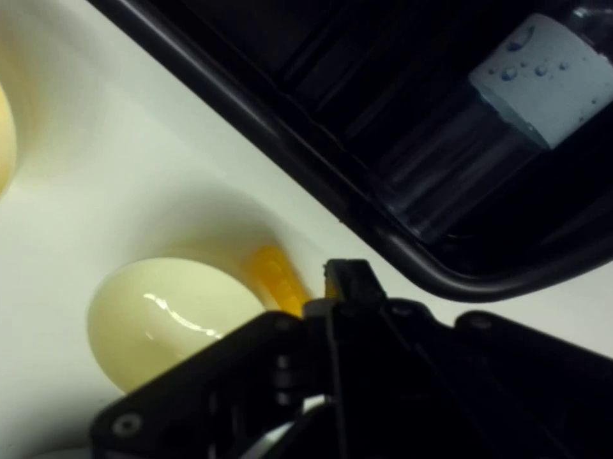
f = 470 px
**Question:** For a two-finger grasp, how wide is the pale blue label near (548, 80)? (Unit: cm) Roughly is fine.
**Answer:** 3 centimeters.

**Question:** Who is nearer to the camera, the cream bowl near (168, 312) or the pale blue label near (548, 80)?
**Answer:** The pale blue label.

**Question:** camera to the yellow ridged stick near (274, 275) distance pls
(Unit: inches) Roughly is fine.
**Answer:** 8 inches.

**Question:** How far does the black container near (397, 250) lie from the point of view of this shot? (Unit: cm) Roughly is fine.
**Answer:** 17 centimeters.

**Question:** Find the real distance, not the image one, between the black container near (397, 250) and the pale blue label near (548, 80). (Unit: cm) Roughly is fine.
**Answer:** 7 centimeters.

